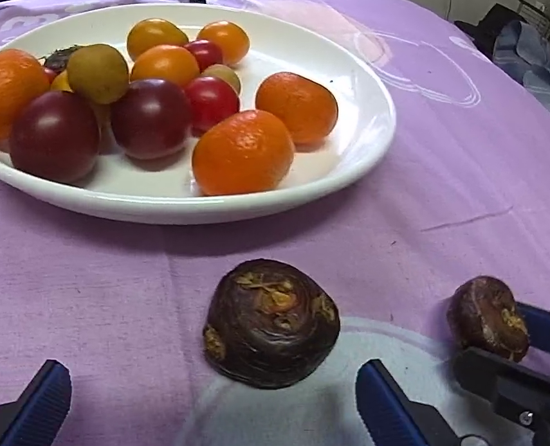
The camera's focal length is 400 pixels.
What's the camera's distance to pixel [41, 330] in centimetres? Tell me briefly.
11.9 centimeters.
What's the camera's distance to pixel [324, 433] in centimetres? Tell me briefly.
12.1 centimeters.
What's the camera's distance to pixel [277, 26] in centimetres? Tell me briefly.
29.4 centimeters.
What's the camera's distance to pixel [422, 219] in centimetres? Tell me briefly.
21.0 centimeters.
